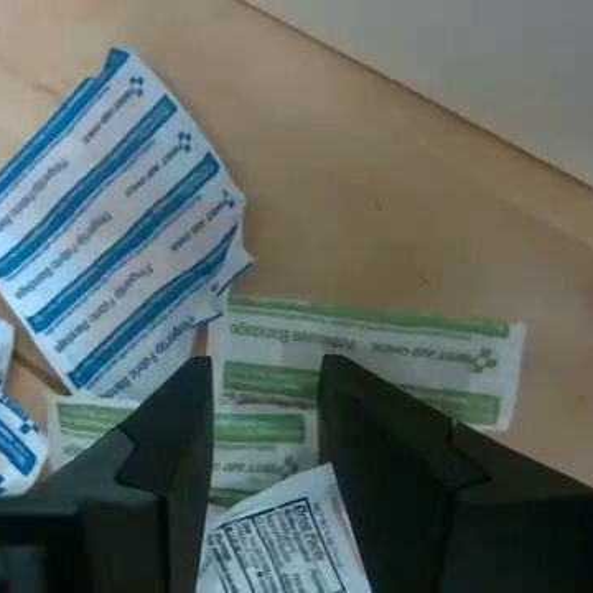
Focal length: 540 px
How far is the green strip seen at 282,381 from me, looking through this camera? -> Roughly 11.2 centimeters.
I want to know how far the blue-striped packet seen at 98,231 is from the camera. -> I'd say 12.1 centimeters.
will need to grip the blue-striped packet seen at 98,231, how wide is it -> My estimate is 5.9 centimeters.
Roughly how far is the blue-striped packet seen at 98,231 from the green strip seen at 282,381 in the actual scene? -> Around 5.3 centimeters, point to point.
